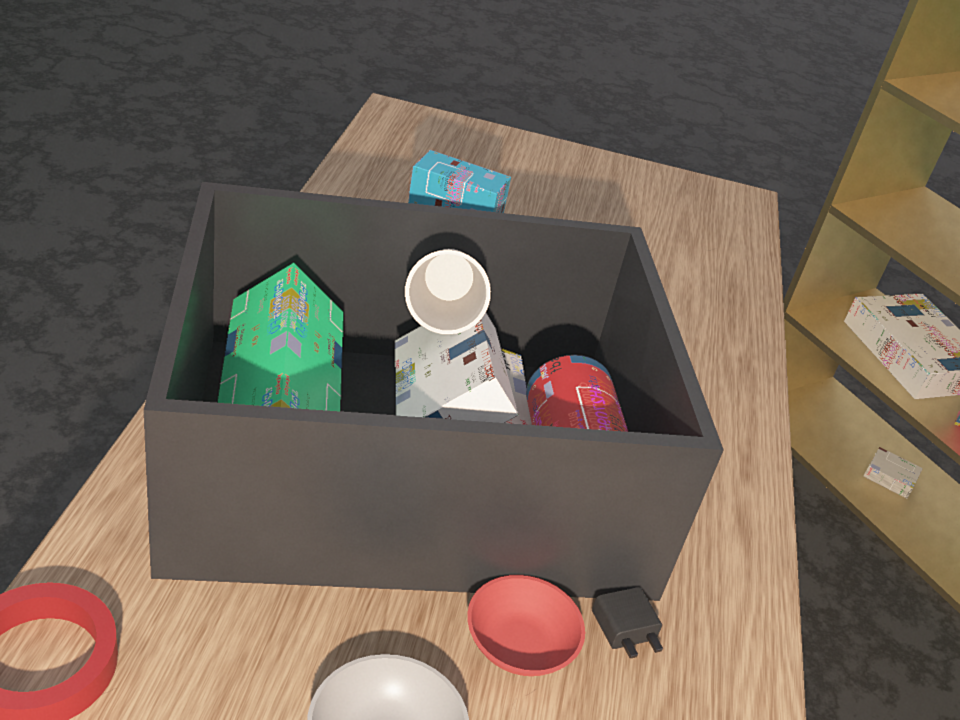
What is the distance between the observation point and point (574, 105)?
3206mm

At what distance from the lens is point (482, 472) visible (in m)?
0.743

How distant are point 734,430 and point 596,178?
1.632 ft

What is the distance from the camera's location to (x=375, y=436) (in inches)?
28.09

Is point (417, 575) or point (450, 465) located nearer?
point (450, 465)

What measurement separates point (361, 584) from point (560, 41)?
309.1 centimetres

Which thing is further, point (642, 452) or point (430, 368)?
point (430, 368)

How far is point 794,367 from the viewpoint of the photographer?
7.085ft

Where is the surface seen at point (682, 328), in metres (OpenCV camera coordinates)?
(0.225, -0.035, 1.166)

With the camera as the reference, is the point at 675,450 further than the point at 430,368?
No

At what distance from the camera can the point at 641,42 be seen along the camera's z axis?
12.226ft

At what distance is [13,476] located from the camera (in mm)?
1700

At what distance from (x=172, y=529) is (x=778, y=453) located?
580 millimetres

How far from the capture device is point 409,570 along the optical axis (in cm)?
80.4

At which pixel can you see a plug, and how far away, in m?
[628, 620], 0.803 m

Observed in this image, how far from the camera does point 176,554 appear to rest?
77.2 cm

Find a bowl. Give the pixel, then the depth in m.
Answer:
(525, 625), 0.805 m

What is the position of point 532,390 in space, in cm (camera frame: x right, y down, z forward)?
(4.4, 2.5, 87.0)

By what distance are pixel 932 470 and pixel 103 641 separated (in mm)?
1791
